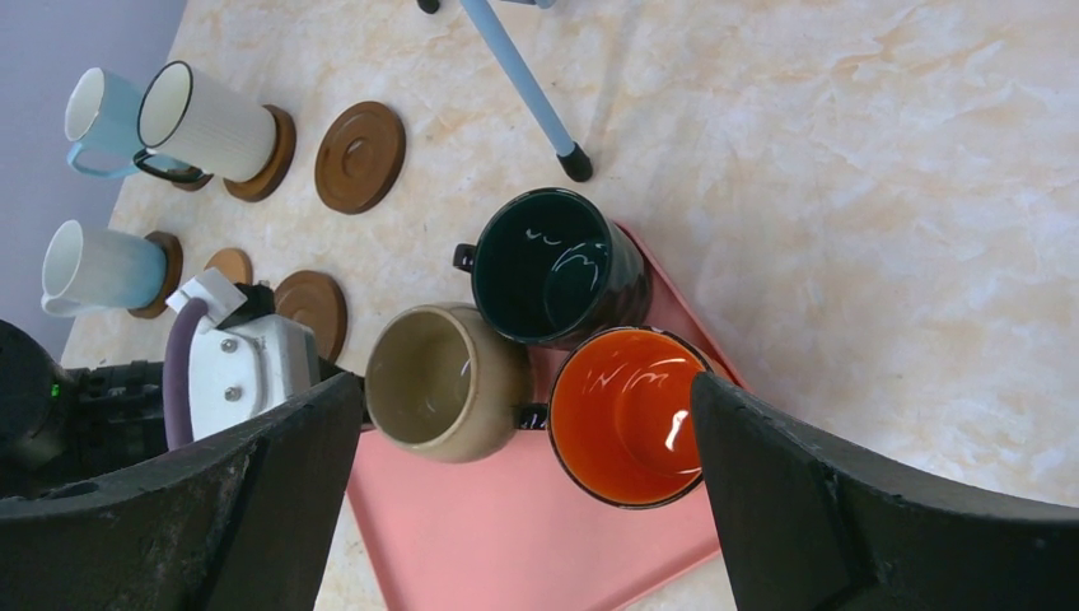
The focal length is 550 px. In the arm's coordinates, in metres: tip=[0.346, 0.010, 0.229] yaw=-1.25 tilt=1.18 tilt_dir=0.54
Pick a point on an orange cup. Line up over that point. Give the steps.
Orange cup: pixel (620, 425)
Spot straight below the gripper: (697, 422)
Offset right in the picture: about -0.040 m
Offset up in the picture: about -0.003 m
Picture right, in the arm's axes = (cos(yaw), sin(yaw)) = (cos(-1.25), sin(-1.25)) = (0.315, -0.949)
Picture up, in the arm's axes = (-sin(yaw), cos(yaw)) = (0.949, 0.315)
Move = offset right * picture right + offset up * picture up = -0.040 * (0.315, -0.949) + (-0.003) * (0.949, 0.315) = (-0.015, 0.037) m
Goal = tip + move = (0.346, 0.010) + (-0.015, 0.037) = (0.331, 0.047) m
Distance to move = sqrt((-0.015)^2 + 0.037^2) = 0.040 m
Already lined up (within 0.02 m)? 0.040 >= 0.02, so no
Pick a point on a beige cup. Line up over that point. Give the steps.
Beige cup: pixel (447, 369)
Spot straight below the gripper: (697, 422)
Offset right in the picture: about -0.154 m
Offset up in the picture: about 0.037 m
Picture right, in the arm's axes = (cos(yaw), sin(yaw)) = (cos(-1.25), sin(-1.25)) = (0.315, -0.949)
Picture up, in the arm's axes = (-sin(yaw), cos(yaw)) = (0.949, 0.315)
Move = offset right * picture right + offset up * picture up = -0.154 * (0.315, -0.949) + 0.037 * (0.949, 0.315) = (-0.013, 0.158) m
Goal = tip + move = (0.346, 0.010) + (-0.013, 0.158) = (0.333, 0.168) m
Distance to move = sqrt((-0.013)^2 + 0.158^2) = 0.159 m
Already lined up (within 0.02 m)? 0.159 >= 0.02, so no
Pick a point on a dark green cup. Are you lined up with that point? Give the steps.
Dark green cup: pixel (552, 261)
Spot straight below the gripper: (697, 422)
Offset right in the picture: about -0.086 m
Offset up in the picture: about 0.110 m
Picture right, in the arm's axes = (cos(yaw), sin(yaw)) = (cos(-1.25), sin(-1.25)) = (0.315, -0.949)
Picture up, in the arm's axes = (-sin(yaw), cos(yaw)) = (0.949, 0.315)
Move = offset right * picture right + offset up * picture up = -0.086 * (0.315, -0.949) + 0.110 * (0.949, 0.315) = (0.077, 0.116) m
Goal = tip + move = (0.346, 0.010) + (0.077, 0.116) = (0.423, 0.126) m
Distance to move = sqrt(0.077^2 + 0.116^2) = 0.139 m
Lined up (within 0.02 m)? 0.139 >= 0.02, so no
